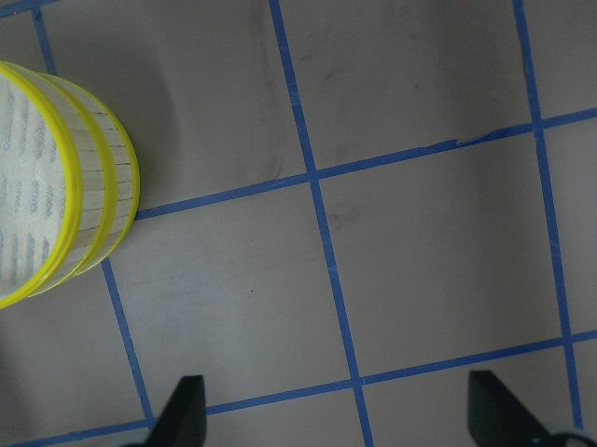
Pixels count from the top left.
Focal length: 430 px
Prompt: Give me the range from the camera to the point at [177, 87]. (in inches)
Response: 17.5 inches

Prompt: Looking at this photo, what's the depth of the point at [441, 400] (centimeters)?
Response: 49.2 centimeters

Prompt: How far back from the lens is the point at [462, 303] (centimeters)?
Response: 47.4 centimeters

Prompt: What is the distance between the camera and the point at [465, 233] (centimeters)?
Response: 46.2 centimeters

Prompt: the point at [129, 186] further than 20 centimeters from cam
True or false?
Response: true

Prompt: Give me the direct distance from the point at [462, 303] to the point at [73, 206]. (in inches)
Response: 15.5 inches

